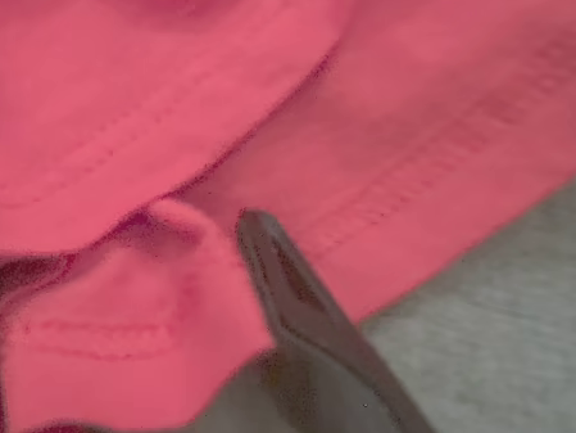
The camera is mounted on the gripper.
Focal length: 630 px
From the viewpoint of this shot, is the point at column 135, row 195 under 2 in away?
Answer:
No
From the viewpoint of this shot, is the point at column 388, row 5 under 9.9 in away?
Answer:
Yes
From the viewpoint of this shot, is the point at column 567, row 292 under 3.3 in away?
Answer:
No
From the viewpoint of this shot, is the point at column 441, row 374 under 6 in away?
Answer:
Yes
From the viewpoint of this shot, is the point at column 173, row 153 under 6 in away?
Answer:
Yes
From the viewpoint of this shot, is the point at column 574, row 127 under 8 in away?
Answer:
Yes
